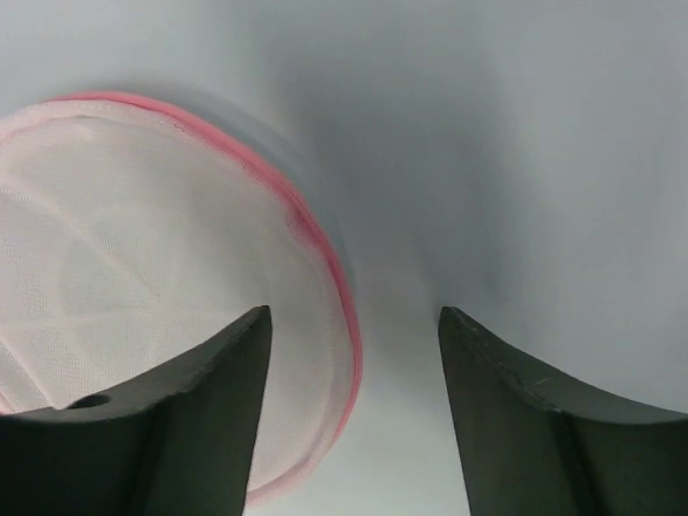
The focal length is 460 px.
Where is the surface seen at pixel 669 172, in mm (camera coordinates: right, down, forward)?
(87, -23, 118)

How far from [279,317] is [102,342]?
8.0 centimetres

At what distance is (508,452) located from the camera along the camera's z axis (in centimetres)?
8.6

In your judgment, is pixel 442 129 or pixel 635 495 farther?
pixel 442 129

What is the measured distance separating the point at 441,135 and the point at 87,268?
0.141 m

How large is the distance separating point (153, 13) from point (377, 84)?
73mm

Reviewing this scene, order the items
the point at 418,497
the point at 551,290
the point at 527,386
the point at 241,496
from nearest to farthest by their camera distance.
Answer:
the point at 527,386, the point at 241,496, the point at 551,290, the point at 418,497

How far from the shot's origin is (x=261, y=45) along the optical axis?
0.136 metres

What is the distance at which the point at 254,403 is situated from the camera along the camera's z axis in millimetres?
131

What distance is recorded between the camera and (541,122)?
0.123 m

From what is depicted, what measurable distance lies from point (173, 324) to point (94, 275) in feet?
0.119

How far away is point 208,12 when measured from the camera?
137mm

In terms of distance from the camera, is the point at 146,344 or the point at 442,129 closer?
the point at 442,129

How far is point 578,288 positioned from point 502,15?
0.261 feet

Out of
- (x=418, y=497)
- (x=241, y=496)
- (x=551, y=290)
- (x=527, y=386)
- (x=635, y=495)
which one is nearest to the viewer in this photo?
(x=635, y=495)

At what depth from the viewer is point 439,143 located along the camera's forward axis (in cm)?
13.2

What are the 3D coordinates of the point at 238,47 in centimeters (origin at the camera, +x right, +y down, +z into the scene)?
(-3.1, -6.3, 13.8)

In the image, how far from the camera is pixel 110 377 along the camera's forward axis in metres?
0.190

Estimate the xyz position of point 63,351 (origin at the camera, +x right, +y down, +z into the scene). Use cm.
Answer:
(-11.4, 3.8, 18.7)

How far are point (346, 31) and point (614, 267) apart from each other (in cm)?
10.2

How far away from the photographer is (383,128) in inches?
5.30

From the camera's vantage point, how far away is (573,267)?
133mm

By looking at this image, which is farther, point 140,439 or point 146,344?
point 146,344
